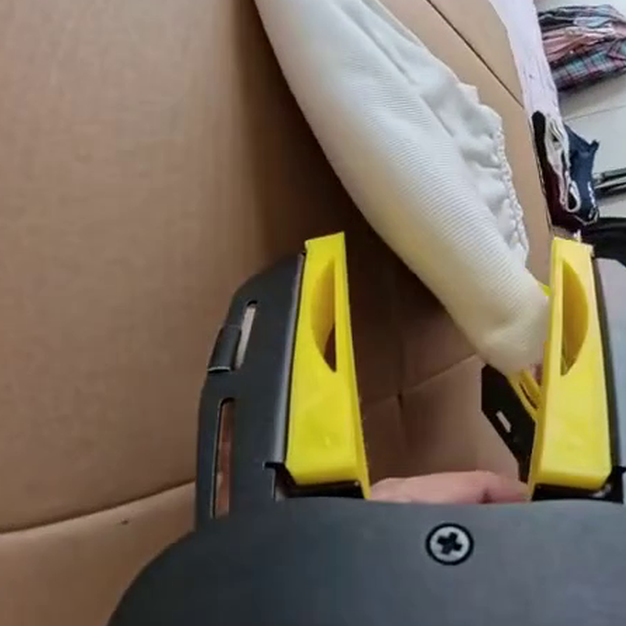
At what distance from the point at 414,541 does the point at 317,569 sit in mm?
15

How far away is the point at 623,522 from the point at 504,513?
1.9 centimetres

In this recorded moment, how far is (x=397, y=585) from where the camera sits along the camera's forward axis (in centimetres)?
4.9

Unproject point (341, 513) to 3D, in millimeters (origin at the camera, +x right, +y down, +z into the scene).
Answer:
(3, 31, 59)

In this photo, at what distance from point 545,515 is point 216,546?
0.167ft

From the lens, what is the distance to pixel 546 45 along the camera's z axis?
1.895 m

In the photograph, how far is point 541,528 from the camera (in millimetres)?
48

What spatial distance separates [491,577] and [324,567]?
0.078 ft

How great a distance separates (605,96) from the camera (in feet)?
6.161

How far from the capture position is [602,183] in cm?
195.3

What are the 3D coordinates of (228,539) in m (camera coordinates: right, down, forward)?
(-0.016, 0.037, 0.061)

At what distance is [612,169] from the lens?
193.6cm

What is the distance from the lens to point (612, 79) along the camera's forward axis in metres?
1.811

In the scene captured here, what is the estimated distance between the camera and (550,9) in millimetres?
1980

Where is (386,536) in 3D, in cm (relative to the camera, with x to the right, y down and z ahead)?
(0.9, 3.4, 5.5)

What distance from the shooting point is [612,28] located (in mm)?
1618
